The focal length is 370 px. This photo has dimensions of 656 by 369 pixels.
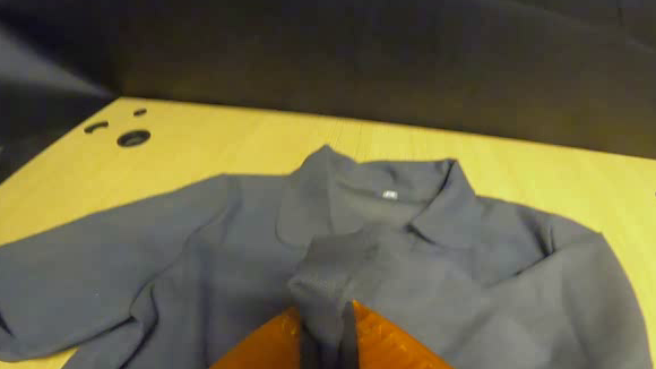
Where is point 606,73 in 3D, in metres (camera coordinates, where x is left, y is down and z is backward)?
(-0.400, -0.167, -0.380)

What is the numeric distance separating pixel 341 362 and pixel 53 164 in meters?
0.520

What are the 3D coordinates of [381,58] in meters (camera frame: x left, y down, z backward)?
(-0.070, -0.182, -0.435)

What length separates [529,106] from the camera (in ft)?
1.502

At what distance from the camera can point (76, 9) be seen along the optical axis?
377 millimetres

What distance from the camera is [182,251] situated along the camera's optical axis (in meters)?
0.302

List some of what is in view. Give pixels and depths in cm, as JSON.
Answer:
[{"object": "grey garment", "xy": [227, 268], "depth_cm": 30.1}]

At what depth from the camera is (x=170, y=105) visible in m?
0.563

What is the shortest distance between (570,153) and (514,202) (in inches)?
8.74

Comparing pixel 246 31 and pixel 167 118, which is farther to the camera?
pixel 167 118

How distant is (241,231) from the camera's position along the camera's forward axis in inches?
13.47

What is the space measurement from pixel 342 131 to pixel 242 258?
10.74 inches

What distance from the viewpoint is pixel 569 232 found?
0.329 metres

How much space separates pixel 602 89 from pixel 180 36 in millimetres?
612

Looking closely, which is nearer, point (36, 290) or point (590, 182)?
point (36, 290)

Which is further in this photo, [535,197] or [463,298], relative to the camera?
[535,197]

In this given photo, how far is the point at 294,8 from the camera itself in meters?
0.391

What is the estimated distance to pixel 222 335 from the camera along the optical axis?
0.242 metres
